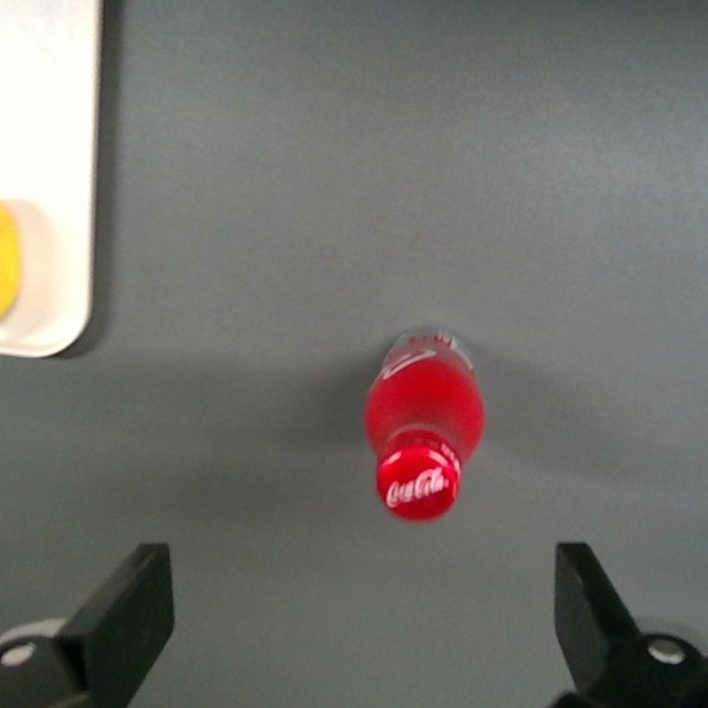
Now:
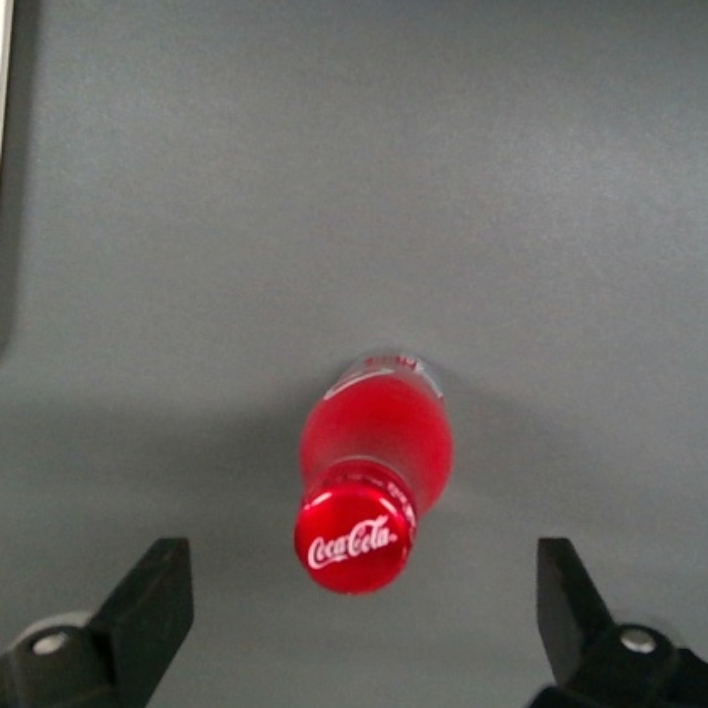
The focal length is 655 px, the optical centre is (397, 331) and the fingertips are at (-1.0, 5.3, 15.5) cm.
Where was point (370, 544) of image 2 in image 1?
[431, 487]
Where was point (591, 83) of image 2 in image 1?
[599, 94]
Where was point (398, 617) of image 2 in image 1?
[437, 547]
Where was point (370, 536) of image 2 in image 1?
[430, 481]
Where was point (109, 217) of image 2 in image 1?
[187, 219]
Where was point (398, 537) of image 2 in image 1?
[450, 483]
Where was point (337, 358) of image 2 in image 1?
[383, 335]
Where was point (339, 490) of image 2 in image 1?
[407, 450]
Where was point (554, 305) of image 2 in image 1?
[567, 288]
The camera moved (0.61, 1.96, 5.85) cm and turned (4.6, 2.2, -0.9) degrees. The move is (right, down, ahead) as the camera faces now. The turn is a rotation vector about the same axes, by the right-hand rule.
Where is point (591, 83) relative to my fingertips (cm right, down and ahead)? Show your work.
Match in image 1: (599, 94)
Lens distortion: small
With the camera's turn undone = (599, 94) rotated by (-4.6, -2.2, 0.9) degrees = (570, 157)
Shift in y = 157 − 83 = 74 px
Pixels from centre = 157 − 331 = -174 px
Depth = (focal length × move down − pixels from centre × move ahead) / shift = (655 × 1.96 − (-174) × 5.85) / 74 = (1283.8 − (-1017.9)) / 74 = 2301.7 / 74 = 31.1 cm
Right of the camera = (x − centre x) × depth / focal length = (591 − 397) × 31.1 / 655 = 9.2 cm
Down from the camera = (y − centre y) × depth / focal length = (83 − 331) × 31.1 / 655 = -11.8 cm
Offset = (right, down, depth) − fingertips = (9.2, -11.8, 31.1) − (-1.0, 5.3, 15.5) = (10.2, -17.1, 15.6) cm
Is that point where the fingertips would close? no
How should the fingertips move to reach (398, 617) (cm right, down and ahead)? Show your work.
Match in image 1: (437, 547)
Lens distortion: small, but there's too little parallax to triangulate reliably
Depth by eye ≈ 33.3 cm
Right of the camera ≈ 0.1 cm
Down from the camera ≈ 14.7 cm
Offset = (right, down, depth) − fingertips = (0.1, 14.7, 33.3) − (-1.0, 5.3, 15.5) = (1.1, 9.4, 17.8) cm
Is that point where the fingertips would close? no
